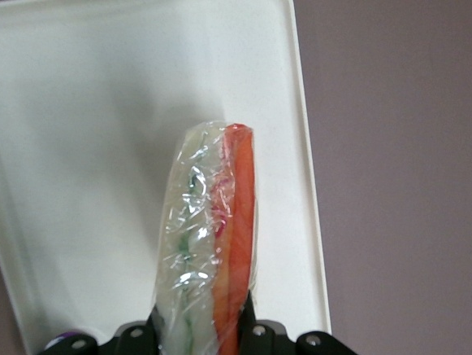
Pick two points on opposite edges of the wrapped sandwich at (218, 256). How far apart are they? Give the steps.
True span ≈ 4.0 cm
Edges: (158, 251), (253, 260)
Span in the image = sqrt((253 - 158)^2 + (260 - 251)^2) = 95 px
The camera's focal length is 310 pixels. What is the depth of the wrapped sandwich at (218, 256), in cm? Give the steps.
Depth = focal length * true span / span in the image = 310 * 4.0 / 95 = 13.1 cm
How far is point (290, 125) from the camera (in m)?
0.26
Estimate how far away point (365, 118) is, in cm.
26.0
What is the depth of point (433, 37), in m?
0.25
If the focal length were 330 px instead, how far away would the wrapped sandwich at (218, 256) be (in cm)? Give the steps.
Depth = focal length * true span / span in the image = 330 * 4.0 / 95 = 13.9 cm
